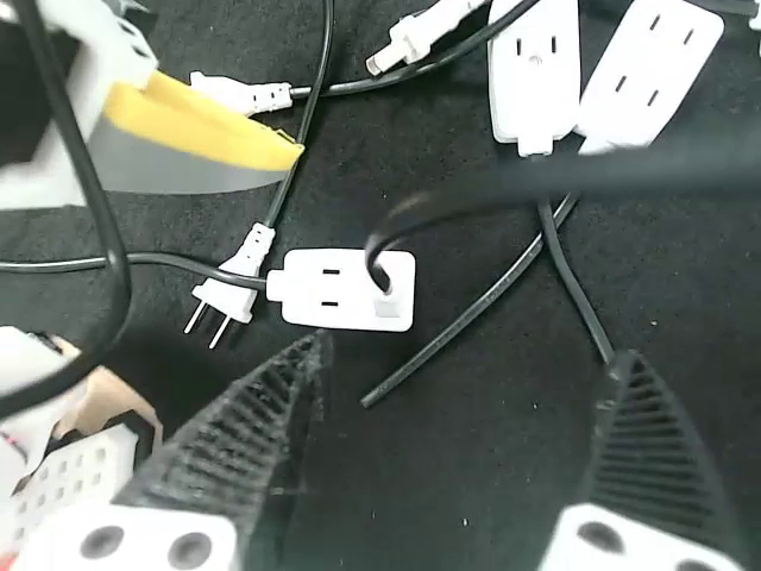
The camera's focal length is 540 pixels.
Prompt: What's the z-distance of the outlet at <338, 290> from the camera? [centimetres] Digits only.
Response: 20.0

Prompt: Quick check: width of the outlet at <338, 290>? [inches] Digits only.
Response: 1.2

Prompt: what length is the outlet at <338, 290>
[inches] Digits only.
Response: 2.3

